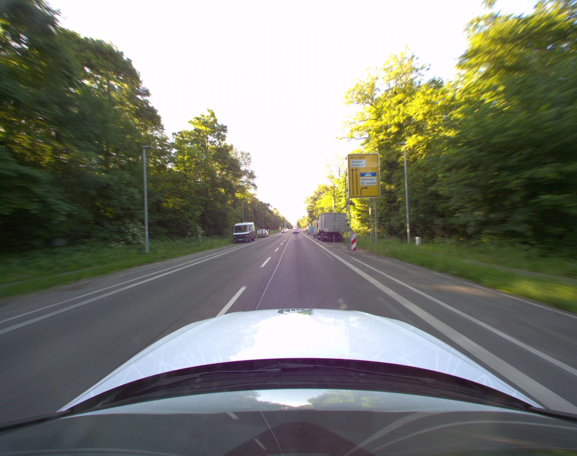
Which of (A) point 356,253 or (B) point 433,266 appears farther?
(A) point 356,253

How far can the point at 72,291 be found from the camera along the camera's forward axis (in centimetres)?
635

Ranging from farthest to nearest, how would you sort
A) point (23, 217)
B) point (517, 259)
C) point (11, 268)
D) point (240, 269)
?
point (23, 217), point (11, 268), point (517, 259), point (240, 269)

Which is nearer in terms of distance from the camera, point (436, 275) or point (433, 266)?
point (436, 275)

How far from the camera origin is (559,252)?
8.87m

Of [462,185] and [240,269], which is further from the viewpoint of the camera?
[462,185]

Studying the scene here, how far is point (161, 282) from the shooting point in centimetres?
676

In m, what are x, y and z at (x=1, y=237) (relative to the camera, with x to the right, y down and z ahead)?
(-16.11, 0.56, 11.93)

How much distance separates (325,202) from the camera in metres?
77.6

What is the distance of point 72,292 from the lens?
630cm

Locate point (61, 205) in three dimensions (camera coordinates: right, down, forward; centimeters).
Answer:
(-1204, -110, 1123)

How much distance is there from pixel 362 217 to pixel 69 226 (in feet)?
98.9

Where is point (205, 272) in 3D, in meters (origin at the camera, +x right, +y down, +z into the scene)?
(-3.27, 1.69, 8.09)

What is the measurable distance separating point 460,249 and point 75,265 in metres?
21.3

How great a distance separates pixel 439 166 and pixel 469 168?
4.23ft

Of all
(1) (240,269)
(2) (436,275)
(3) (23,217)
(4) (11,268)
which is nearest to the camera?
(2) (436,275)

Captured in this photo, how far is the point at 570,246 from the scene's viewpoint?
8.62 meters

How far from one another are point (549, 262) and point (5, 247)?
2619 cm

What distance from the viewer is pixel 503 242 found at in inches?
426

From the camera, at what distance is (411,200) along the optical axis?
58.9 feet

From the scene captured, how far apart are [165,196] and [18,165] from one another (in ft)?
40.6

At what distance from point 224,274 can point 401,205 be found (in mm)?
17593

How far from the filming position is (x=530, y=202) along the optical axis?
8.99m
